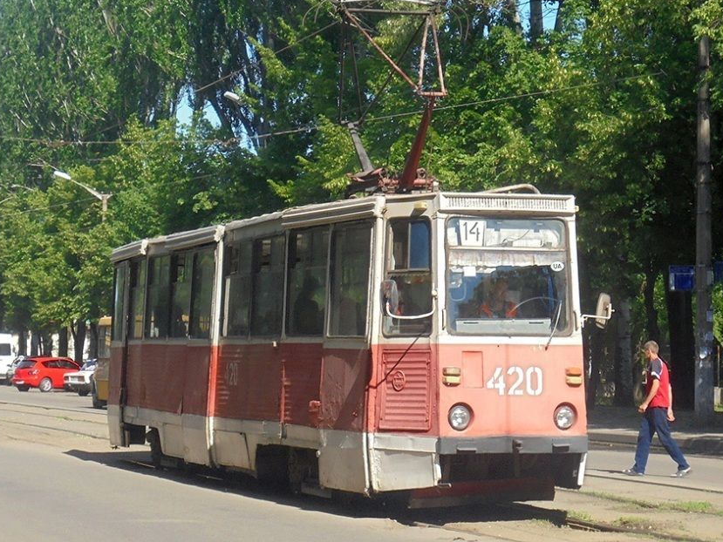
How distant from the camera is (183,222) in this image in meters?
46.1

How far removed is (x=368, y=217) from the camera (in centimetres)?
1267

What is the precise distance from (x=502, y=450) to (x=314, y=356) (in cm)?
240

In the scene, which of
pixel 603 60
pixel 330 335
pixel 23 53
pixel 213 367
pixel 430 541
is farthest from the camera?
pixel 23 53

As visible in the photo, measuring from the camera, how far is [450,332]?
12090mm

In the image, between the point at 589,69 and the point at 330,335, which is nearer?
the point at 330,335

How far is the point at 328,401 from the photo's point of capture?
13.0m

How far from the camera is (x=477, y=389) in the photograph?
12.0 metres

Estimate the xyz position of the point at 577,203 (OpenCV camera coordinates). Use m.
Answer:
(4.50, -1.41, 29.08)

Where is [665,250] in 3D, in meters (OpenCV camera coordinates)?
(6.93, -0.47, 31.78)

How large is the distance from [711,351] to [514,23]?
41.1 ft

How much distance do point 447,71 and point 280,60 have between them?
31.9ft

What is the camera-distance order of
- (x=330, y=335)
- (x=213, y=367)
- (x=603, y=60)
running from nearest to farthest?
(x=330, y=335) → (x=213, y=367) → (x=603, y=60)

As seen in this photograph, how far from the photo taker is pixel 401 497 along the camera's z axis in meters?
13.8

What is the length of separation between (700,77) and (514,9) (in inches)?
382

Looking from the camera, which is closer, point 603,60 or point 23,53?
point 603,60

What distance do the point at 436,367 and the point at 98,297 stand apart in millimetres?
44813

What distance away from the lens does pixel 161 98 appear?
60695 millimetres

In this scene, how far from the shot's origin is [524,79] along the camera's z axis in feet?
108

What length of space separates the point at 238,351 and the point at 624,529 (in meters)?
5.39

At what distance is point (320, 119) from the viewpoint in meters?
37.5

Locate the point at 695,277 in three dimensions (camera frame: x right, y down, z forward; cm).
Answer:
(637, 12, 2659)

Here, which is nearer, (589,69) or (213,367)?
(213,367)
